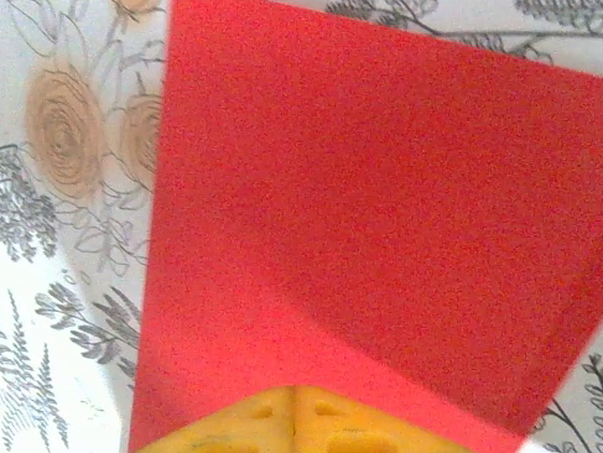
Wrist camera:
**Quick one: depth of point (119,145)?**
The camera is 5.2 inches from point (119,145).

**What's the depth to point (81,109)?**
The depth is 5.4 inches.

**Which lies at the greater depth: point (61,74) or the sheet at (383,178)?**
Point (61,74), it's more distant.

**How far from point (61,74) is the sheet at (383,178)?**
Somewhere around 4.3 inches.

